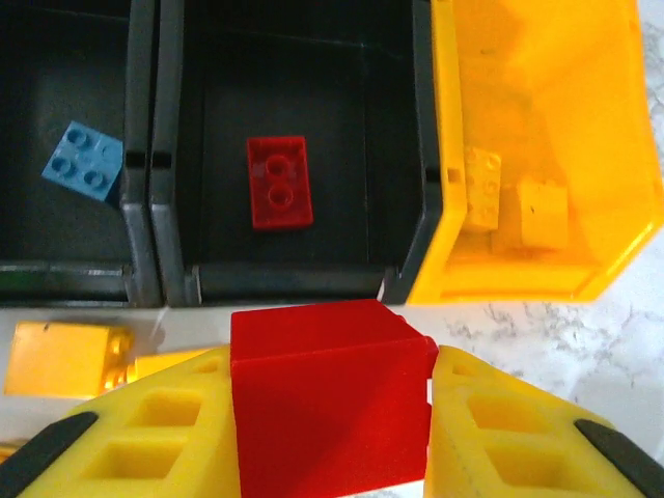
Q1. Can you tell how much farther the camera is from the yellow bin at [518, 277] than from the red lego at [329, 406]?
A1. 5.8in

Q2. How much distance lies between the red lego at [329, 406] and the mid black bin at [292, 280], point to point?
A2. 5.0in

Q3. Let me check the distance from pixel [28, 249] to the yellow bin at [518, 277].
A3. 10.3in

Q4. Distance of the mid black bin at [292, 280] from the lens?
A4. 7.8in

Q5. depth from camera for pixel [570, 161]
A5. 9.7in

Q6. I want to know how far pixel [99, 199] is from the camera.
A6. 8.0in

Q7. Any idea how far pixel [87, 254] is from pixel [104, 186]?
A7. 1.6in

